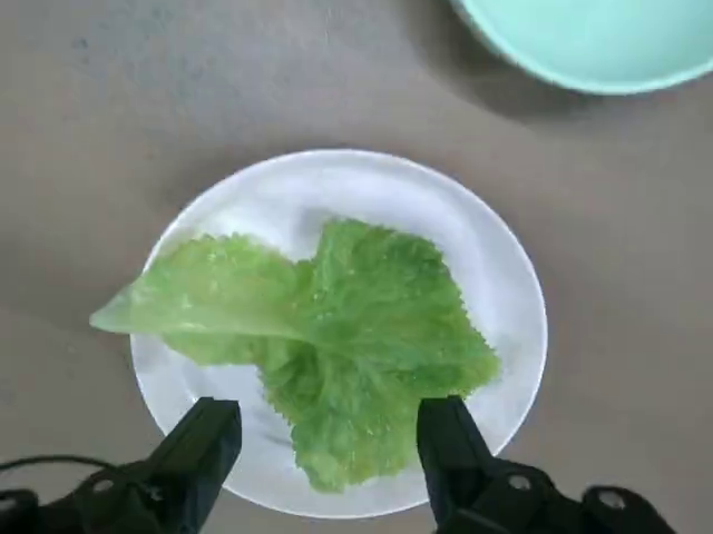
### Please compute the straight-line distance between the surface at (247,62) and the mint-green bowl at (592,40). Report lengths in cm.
13.0 cm

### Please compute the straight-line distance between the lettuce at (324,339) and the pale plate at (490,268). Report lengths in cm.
8.0 cm

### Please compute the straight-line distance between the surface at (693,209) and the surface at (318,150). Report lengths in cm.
17.1 cm

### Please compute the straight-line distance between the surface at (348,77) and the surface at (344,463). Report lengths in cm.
17.3 cm

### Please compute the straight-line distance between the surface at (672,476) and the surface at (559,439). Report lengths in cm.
7.4 cm

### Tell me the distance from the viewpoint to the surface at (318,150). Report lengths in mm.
169 mm

